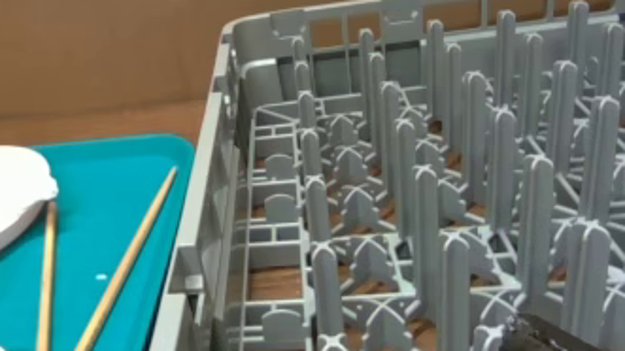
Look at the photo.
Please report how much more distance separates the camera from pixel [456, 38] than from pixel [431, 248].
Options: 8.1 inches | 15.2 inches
8.1 inches
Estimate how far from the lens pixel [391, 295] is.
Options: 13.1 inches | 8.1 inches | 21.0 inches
13.1 inches
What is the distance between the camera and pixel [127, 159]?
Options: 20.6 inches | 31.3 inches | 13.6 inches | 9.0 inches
20.6 inches
